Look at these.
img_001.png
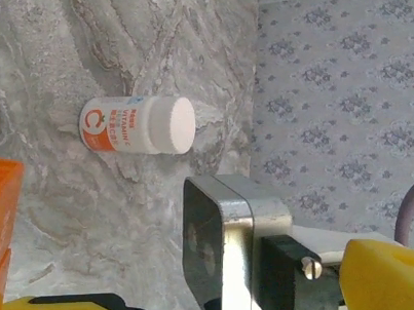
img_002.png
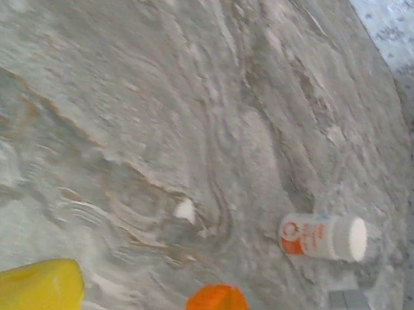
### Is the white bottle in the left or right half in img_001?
left

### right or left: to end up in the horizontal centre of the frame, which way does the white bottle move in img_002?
left

